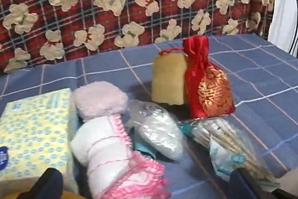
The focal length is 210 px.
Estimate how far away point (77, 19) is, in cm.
41.0
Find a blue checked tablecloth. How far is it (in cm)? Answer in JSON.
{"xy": [271, 96], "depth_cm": 31.1}
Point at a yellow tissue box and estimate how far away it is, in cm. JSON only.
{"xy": [27, 137], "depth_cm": 17.4}
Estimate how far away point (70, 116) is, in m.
0.22
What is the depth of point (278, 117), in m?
0.27
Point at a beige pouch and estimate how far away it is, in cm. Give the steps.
Location: (167, 79)
Endpoints: (167, 104), (169, 49)
Size in the image = √((169 − 167)² + (104 − 49)²) = 55 px
Actual size ≈ 6.9 cm
Depth = focal length × actual size / size in the image = 210 × 6.9 / 55 = 26.3 cm
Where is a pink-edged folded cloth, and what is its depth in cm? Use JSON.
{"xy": [124, 171], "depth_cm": 15.1}
